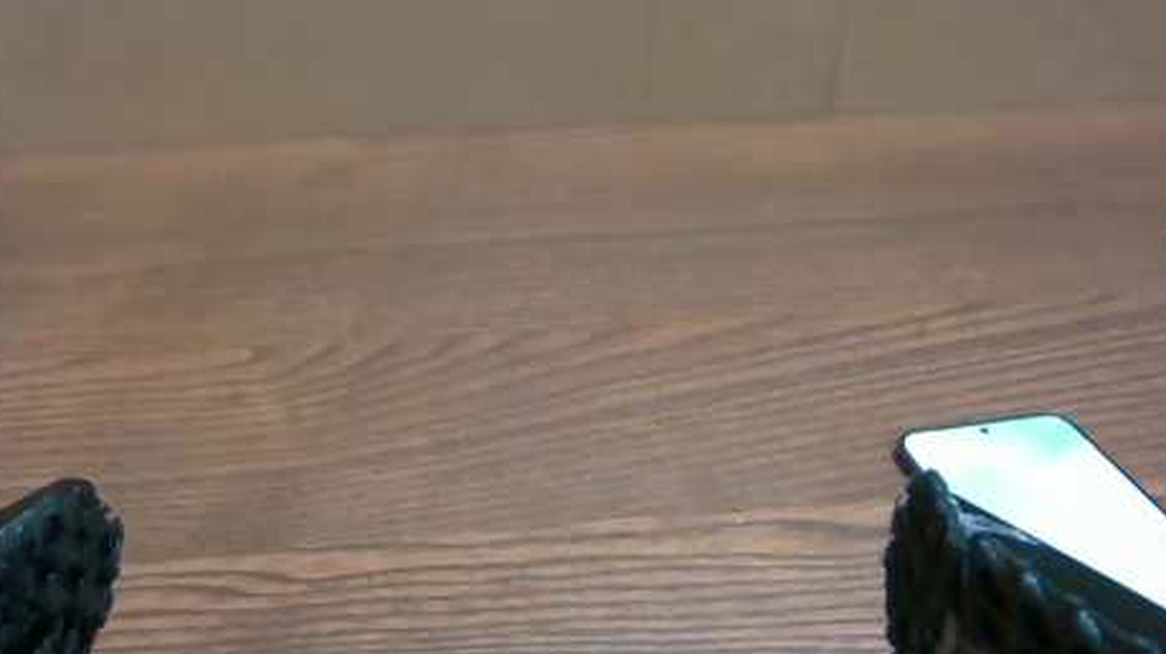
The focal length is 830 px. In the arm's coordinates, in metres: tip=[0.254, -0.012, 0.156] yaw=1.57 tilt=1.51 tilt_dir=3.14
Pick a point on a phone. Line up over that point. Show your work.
Phone: at (1025, 465)
Going straight down, the gripper lands: below the image
Error right in the image ≈ 0.200 m
Error up in the image ≈ 0.164 m
Image right, in the arm's axes = (cos(yaw), sin(yaw)) = (cos(1.57), sin(1.57)) = (0.001, 1.000)
Image up, in the arm's axes = (-sin(yaw), cos(yaw)) = (-1.000, 0.001)
Move = error right × image right + error up × image up = 0.200 × (0.001, 1.000) + 0.164 × (-1.000, 0.001) = (-0.164, 0.200) m
Goal = tip + move = (0.254, -0.012) + (-0.164, 0.200) = (0.090, 0.188) m
Length of the move = √((-0.164)² + 0.200²) = 0.259 m
Lined up already (within 0.02 m)? 0.259 ≥ 0.02, so no
